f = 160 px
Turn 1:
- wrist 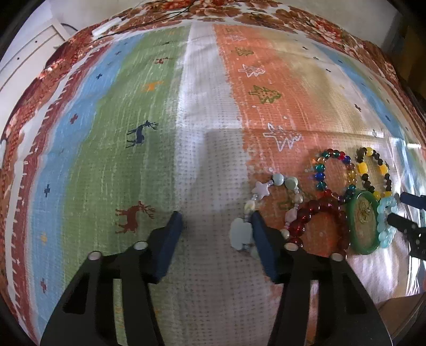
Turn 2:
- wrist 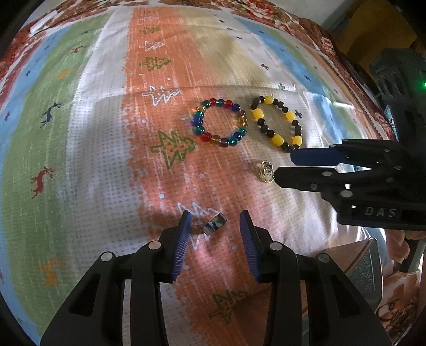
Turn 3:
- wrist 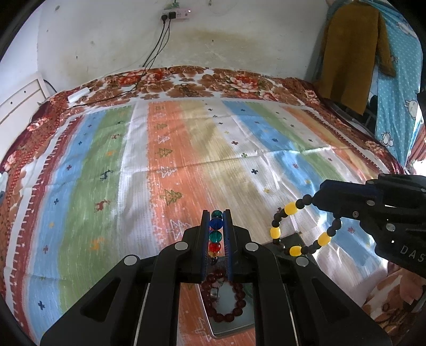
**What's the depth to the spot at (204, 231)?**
That's 9.3 cm.

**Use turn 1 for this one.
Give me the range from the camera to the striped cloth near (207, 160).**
13.8 cm or so.

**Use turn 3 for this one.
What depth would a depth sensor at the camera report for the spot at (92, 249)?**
Its depth is about 18.6 cm.

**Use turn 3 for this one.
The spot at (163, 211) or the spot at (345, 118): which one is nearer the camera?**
the spot at (163, 211)

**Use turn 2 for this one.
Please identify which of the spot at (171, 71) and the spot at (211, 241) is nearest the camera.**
The nearer one is the spot at (211, 241).

